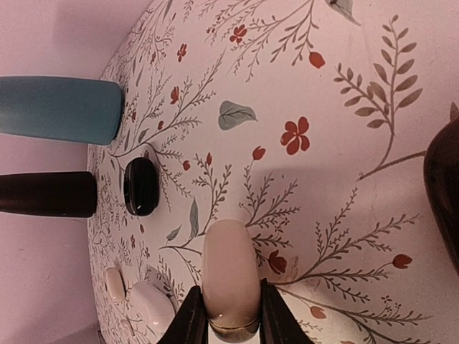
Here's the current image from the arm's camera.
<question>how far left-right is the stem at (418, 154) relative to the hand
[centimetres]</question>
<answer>6.3 cm right.</answer>
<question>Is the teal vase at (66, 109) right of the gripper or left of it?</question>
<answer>Going by the photo, left.</answer>
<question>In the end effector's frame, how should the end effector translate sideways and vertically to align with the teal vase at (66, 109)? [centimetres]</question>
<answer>Shift 21.3 cm left and 4.8 cm up.</answer>
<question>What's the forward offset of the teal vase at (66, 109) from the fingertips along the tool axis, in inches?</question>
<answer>About 8.2 in along the axis.</answer>
